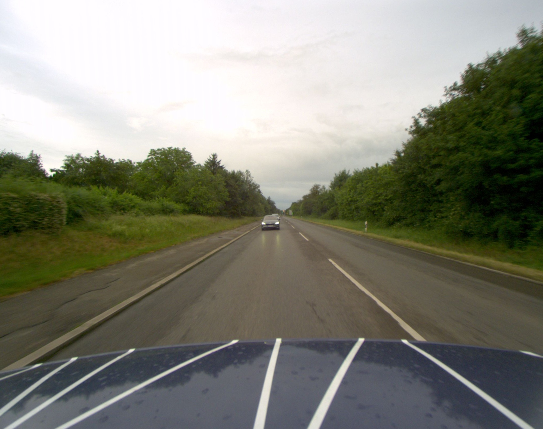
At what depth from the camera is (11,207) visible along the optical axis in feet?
27.4

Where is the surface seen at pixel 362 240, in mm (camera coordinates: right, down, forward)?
(5934, 1708, 15607)

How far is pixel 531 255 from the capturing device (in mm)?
8920

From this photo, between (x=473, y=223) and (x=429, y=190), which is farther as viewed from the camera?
(x=429, y=190)

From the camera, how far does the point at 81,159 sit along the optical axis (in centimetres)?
2709

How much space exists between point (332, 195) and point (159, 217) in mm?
38180

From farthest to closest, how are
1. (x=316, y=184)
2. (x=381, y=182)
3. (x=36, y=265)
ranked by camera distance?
(x=316, y=184)
(x=381, y=182)
(x=36, y=265)

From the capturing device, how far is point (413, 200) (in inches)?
710

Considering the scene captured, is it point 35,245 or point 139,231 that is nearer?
point 35,245

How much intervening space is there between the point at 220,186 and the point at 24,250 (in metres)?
29.4

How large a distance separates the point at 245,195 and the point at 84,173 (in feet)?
91.8

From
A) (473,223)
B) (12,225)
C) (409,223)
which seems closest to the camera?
(12,225)

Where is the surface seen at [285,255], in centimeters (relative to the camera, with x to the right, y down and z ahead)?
(57, 166, 991)

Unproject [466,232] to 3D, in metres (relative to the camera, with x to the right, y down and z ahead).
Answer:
(9.88, 0.94, 12.06)

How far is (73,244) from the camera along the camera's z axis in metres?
9.95

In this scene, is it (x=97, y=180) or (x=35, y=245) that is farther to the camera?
(x=97, y=180)

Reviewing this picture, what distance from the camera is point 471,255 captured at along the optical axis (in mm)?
10485

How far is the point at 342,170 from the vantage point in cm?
6075

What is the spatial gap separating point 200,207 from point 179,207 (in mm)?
4842

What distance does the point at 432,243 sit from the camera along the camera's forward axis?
12.4m

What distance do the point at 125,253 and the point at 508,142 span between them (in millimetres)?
14989

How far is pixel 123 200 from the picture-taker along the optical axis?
17.4 meters

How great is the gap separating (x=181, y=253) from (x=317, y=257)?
216 inches
